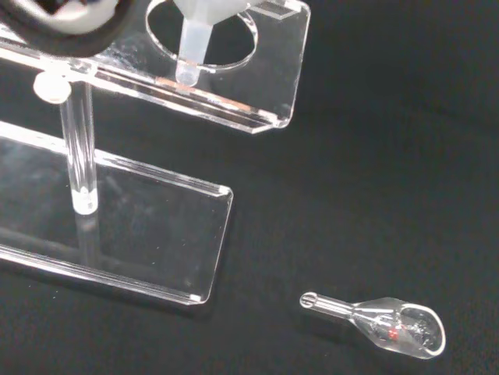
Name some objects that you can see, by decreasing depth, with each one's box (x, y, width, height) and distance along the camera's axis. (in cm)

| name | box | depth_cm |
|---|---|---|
| clear glass flask | [300, 292, 146, 67] | 33.7 |
| clear acrylic stand | [0, 0, 310, 305] | 33.6 |

